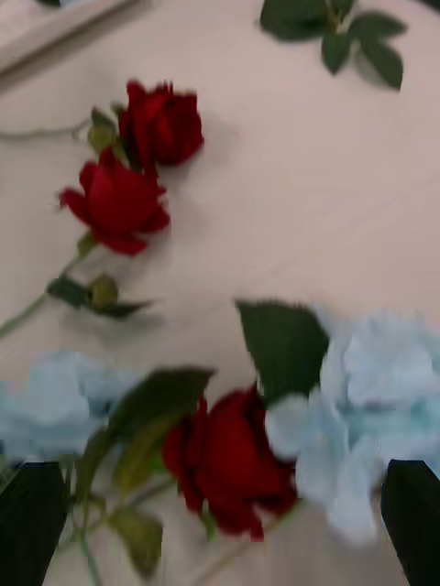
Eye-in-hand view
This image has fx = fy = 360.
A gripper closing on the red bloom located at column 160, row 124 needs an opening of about 7.8 cm.
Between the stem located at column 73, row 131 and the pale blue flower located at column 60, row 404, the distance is 36.5 cm.
